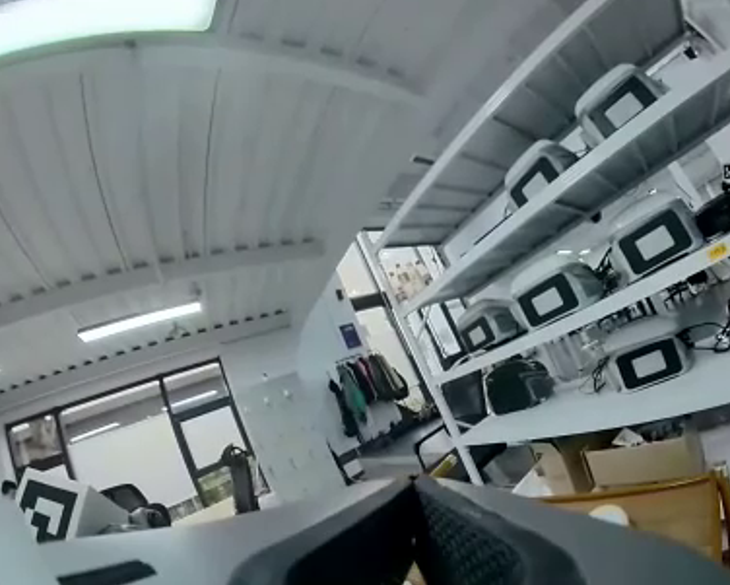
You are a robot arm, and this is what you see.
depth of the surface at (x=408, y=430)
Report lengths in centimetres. 418.7 centimetres
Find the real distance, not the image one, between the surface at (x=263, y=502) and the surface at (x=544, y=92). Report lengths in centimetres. 469.0 centimetres
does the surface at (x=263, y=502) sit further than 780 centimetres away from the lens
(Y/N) N
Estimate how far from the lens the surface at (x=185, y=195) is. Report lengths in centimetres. 207.7 centimetres
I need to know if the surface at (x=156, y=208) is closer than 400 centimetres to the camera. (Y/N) Y
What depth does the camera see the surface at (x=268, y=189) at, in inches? 95.3 inches
